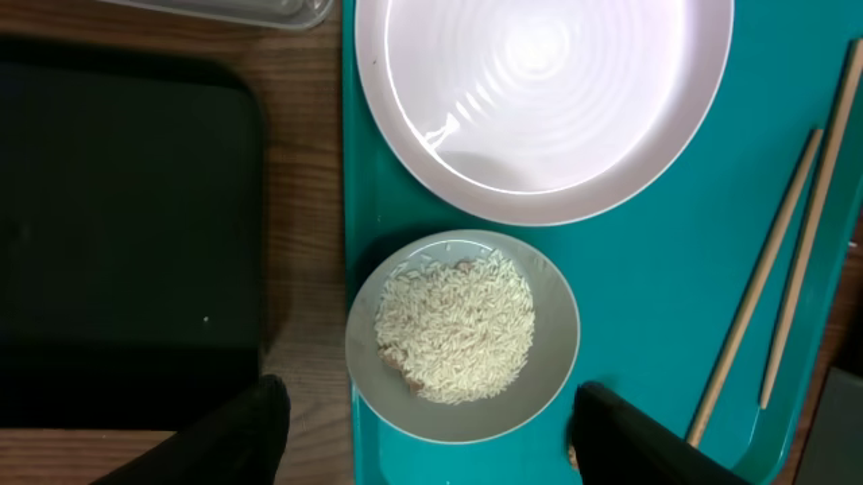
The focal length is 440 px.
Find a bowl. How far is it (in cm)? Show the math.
Pixel: (541, 96)
Edges: (371, 112), (707, 112)
Span in pixels = 707 - 371 = 336 px
Physical span ≈ 17.4 cm
Depth = focal length · physical span / span in pixels = 440 · 17.4 / 336 = 22.8 cm
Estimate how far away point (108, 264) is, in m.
0.240
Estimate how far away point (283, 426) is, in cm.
9.4
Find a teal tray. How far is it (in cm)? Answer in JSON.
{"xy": [654, 260], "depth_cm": 27.2}
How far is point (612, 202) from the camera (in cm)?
23.8
